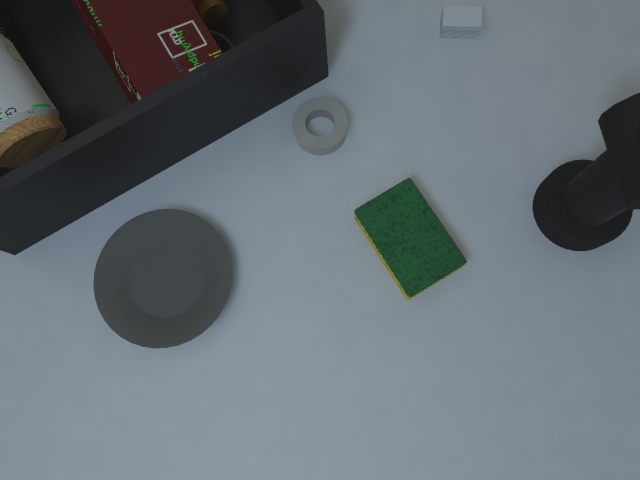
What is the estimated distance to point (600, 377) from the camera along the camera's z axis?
554 mm

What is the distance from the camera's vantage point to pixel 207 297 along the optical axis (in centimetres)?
58.3

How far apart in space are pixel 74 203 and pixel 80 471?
27.0 cm

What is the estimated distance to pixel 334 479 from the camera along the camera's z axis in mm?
546

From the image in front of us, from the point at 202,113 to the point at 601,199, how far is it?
38.4 cm

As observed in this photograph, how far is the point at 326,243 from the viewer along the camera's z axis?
59.9 centimetres

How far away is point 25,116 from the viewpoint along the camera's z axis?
1.702 ft

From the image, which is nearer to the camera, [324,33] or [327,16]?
[324,33]

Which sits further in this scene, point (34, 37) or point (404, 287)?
point (34, 37)

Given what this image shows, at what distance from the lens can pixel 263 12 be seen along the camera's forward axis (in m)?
0.66

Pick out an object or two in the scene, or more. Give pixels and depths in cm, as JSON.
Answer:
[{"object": "plate", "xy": [163, 278], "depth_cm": 59.6}]

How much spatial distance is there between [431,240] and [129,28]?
0.36m

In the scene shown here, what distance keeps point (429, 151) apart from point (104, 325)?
1.295 feet

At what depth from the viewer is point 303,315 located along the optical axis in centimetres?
58.3

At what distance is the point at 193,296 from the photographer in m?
0.59

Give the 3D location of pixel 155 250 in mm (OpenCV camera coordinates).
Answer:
(-176, 11, 603)

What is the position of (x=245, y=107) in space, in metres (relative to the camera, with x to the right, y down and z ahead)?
(-0.080, -0.142, 0.604)

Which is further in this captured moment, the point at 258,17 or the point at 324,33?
the point at 258,17
